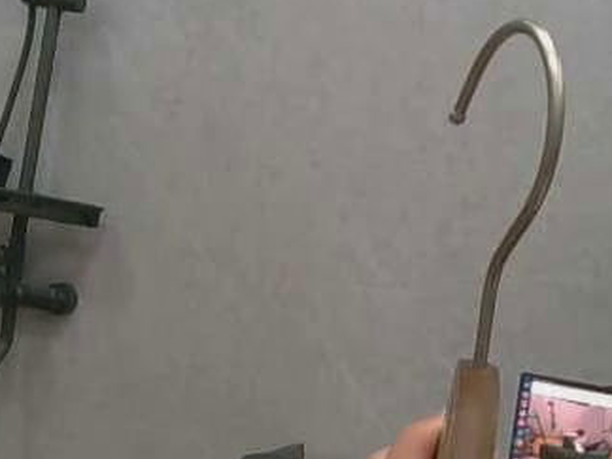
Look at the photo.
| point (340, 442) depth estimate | 1.30 m |
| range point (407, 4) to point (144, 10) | 0.48 m |
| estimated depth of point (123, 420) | 1.39 m |
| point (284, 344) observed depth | 1.33 m |
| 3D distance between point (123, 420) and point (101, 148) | 0.50 m |
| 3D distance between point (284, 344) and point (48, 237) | 0.49 m |
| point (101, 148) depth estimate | 1.42 m |
